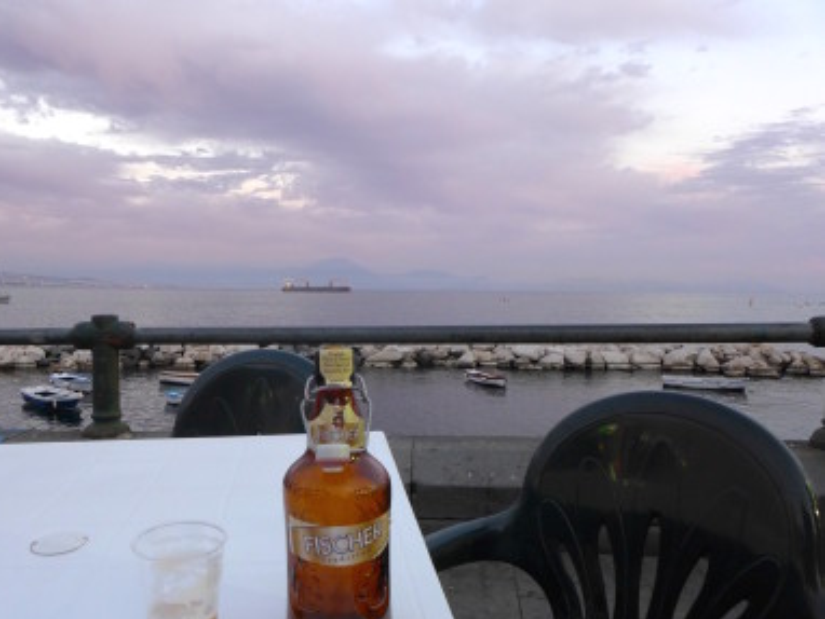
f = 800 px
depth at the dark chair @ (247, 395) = 2.58 m
